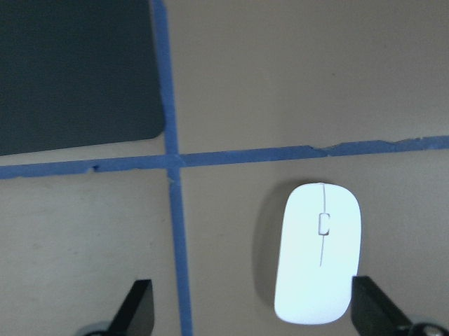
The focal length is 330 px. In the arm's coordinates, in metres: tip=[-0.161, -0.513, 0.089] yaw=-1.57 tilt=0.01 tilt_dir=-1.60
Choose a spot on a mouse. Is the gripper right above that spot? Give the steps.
Mouse: at (321, 223)
Going straight down, the gripper lands at: (240, 228)
Error right in the picture ≈ 0.057 m
Error up in the picture ≈ 0.007 m
Picture right, in the arm's axes = (cos(yaw), sin(yaw)) = (cos(-1.57), sin(-1.57)) = (0.001, -1.000)
Picture up, in the arm's axes = (-sin(yaw), cos(yaw)) = (1.000, 0.001)
Move = error right · picture right + error up · picture up = 0.057 · (0.001, -1.000) + 0.007 · (1.000, 0.001) = (0.007, -0.057) m
Target = tip + move = (-0.161, -0.513) + (0.007, -0.057) = (-0.154, -0.570) m
Distance to move = √(0.007² + (-0.057)²) = 0.057 m
Lined up (within 0.02 m)? 0.057 ≥ 0.02, so no
